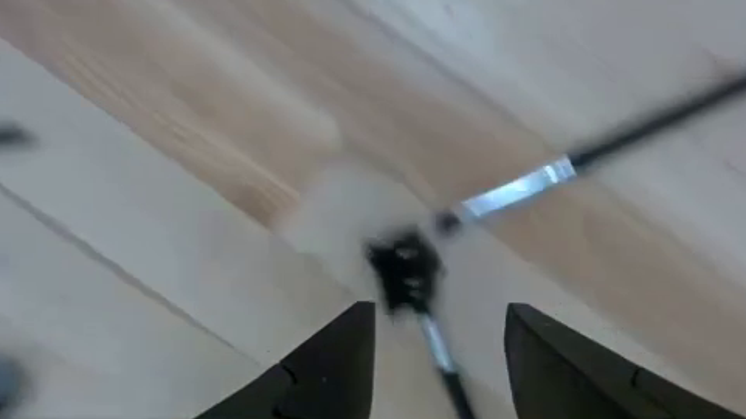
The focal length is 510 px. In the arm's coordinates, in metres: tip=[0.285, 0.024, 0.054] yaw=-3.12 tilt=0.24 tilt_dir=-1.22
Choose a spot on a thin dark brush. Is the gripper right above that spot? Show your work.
Thin dark brush: pixel (452, 382)
Going straight down, the gripper lands at: (441, 266)
Error right in the picture ≈ 0.004 m
Error up in the picture ≈ -0.042 m
Picture right, in the arm's axes = (cos(yaw), sin(yaw)) = (cos(-3.12), sin(-3.12)) = (-1.000, -0.022)
Picture up, in the arm's axes = (-sin(yaw), cos(yaw)) = (0.022, -1.000)
Move = error right × picture right + error up × picture up = 0.004 × (-1.000, -0.022) + (-0.042) × (0.022, -1.000) = (-0.005, 0.042) m
Goal = tip + move = (0.285, 0.024) + (-0.005, 0.042) = (0.280, 0.066) m
Distance to move = √((-0.005)² + 0.042²) = 0.042 m
Lined up (within 0.02 m)? 0.042 ≥ 0.02, so no
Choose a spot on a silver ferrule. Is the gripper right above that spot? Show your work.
Silver ferrule: pixel (520, 190)
Going straight down, the gripper lands at: (441, 266)
Error right in the picture ≈ 0.026 m
Error up in the picture ≈ 0.027 m
Picture right, in the arm's axes = (cos(yaw), sin(yaw)) = (cos(-3.12), sin(-3.12)) = (-1.000, -0.022)
Picture up, in the arm's axes = (-sin(yaw), cos(yaw)) = (0.022, -1.000)
Move = error right × picture right + error up × picture up = 0.026 × (-1.000, -0.022) + 0.027 × (0.022, -1.000) = (-0.025, -0.028) m
Goal = tip + move = (0.285, 0.024) + (-0.025, -0.028) = (0.260, -0.004) m
Distance to move = √((-0.025)² + (-0.028)²) = 0.038 m
Lined up (within 0.02 m)? 0.038 ≥ 0.02, so no
